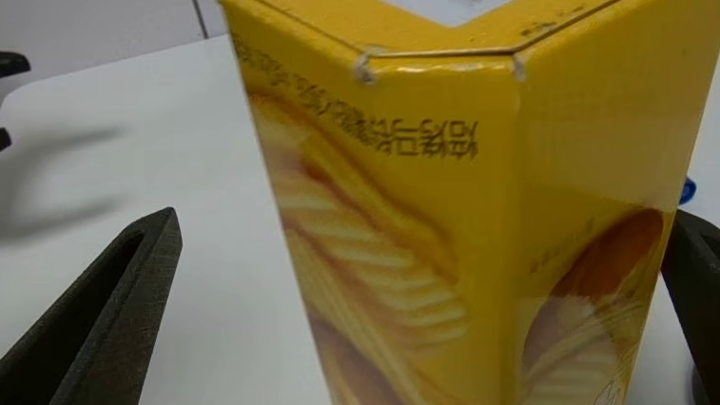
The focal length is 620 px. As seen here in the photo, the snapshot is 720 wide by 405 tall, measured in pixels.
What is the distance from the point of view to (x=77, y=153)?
1.607 feet

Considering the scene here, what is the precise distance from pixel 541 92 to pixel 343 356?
0.071 metres

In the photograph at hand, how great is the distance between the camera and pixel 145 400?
0.965 ft

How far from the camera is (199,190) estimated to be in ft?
1.413

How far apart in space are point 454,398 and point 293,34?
0.058 m

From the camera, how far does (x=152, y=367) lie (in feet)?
1.017

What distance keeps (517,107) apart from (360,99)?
0.055ft

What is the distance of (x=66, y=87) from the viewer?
0.588 metres

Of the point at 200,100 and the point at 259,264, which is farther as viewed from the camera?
the point at 200,100

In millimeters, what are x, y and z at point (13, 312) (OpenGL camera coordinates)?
(-202, -64, -354)

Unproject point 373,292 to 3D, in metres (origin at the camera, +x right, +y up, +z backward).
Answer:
(0.002, -0.013, -0.091)

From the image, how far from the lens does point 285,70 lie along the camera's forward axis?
0.079 m

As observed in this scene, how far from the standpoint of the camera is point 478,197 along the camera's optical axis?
0.225 ft

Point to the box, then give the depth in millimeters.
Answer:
(471, 269), 75 millimeters

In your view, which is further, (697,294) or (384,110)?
(697,294)

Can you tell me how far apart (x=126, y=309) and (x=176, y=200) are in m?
0.345

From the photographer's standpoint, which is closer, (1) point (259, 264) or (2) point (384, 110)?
(2) point (384, 110)

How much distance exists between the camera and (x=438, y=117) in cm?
6.4
